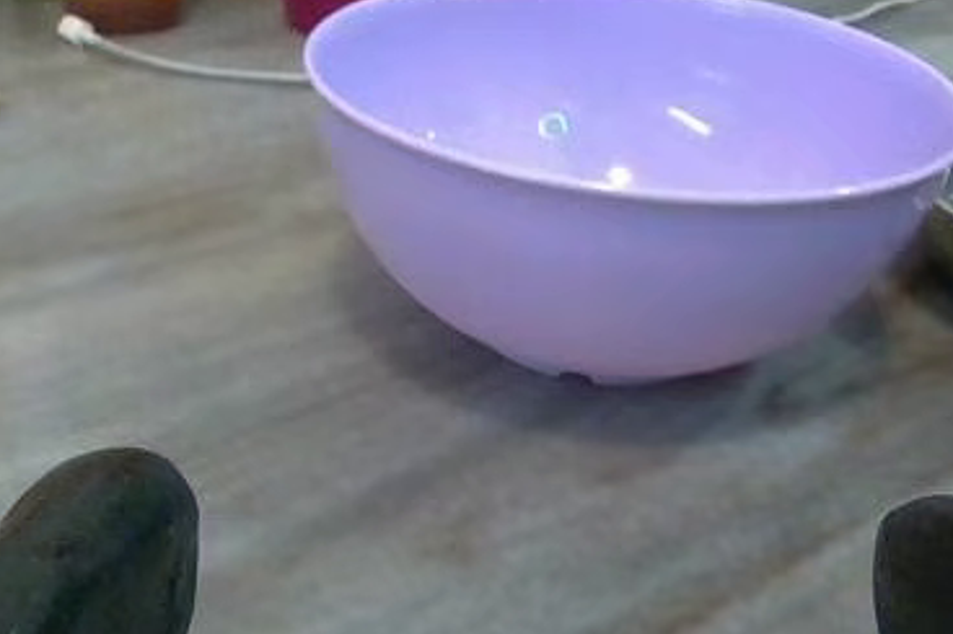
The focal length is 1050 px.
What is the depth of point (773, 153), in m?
0.262
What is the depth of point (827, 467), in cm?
21.5
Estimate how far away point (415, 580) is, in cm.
18.3
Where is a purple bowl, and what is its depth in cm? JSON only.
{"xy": [640, 164], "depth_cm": 27.9}
